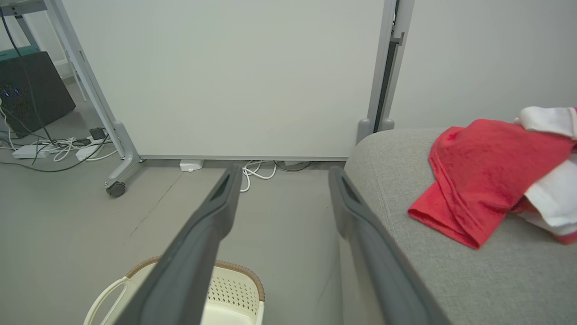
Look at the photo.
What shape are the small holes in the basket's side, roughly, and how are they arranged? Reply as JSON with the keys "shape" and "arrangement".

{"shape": "small dots", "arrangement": "rows"}

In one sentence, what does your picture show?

It shows my two gripper fingers over a grey floor, with a cream basket below, a grey upholstered surface with red and white cloth on the right, and a white board on a wheeled frame behind.

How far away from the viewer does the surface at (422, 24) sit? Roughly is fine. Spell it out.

Five hundred sixty-nine millimetres.

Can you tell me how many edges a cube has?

12 edges

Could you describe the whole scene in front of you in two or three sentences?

I am looking across an indoor space with a grey floor, where white panels on a metal frame with a caster stand in the background. A grey upholstered piece of furniture on the right holds a crumpled red and white cloth, and part of a cream basket with a brown rim is at the bottom. On the left, cables lie tangled on the floor near a dark boxy object.

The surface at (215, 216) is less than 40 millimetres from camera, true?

No.

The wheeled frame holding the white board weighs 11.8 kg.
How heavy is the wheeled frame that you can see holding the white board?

11.8 kg

